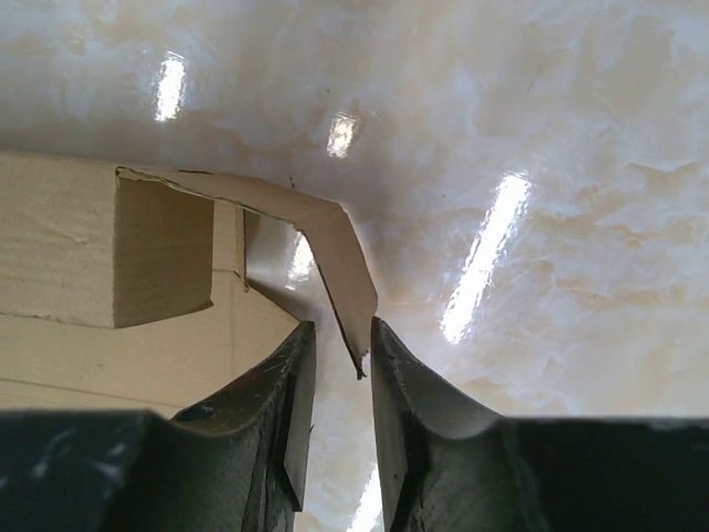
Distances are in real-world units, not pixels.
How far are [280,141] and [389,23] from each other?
69 millimetres

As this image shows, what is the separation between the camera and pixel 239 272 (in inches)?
8.94

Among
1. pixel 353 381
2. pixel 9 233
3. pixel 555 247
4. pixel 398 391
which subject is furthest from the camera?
pixel 353 381

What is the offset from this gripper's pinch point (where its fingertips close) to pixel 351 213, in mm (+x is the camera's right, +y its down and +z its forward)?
(2, -47, 61)

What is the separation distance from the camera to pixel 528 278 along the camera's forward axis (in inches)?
8.23

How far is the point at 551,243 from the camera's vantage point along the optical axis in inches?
7.97

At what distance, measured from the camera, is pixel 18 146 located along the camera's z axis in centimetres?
22.2

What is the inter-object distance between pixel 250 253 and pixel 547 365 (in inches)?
6.42

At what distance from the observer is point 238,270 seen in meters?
0.227

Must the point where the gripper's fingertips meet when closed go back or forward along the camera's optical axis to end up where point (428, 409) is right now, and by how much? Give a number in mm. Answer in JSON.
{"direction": "back", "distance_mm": 72}

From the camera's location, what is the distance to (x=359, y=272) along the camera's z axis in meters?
0.198

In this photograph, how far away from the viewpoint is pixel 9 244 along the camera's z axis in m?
0.136

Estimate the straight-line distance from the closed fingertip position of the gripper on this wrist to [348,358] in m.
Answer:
0.091

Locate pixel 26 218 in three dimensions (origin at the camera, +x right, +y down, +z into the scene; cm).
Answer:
(-10.1, -1.6, 13.3)

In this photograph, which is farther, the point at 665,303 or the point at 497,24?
the point at 665,303

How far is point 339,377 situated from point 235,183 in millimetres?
119

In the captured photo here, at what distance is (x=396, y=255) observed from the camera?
0.702ft

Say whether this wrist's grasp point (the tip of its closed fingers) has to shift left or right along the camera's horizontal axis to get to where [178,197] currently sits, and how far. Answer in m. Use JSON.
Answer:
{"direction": "left", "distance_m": 0.058}

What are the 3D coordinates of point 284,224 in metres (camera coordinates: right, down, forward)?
(-0.035, -0.022, 0.216)

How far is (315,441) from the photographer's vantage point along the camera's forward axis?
0.256 m

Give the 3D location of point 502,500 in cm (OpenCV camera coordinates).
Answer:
(1.1, 1.7, 3.2)

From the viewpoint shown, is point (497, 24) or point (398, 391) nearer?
point (398, 391)

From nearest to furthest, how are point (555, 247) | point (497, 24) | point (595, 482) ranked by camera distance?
point (595, 482)
point (497, 24)
point (555, 247)

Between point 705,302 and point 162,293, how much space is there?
23.7cm

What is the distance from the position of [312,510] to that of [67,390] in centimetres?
17.1

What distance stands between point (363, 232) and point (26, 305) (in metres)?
0.137

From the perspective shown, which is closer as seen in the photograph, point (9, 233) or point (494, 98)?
point (9, 233)
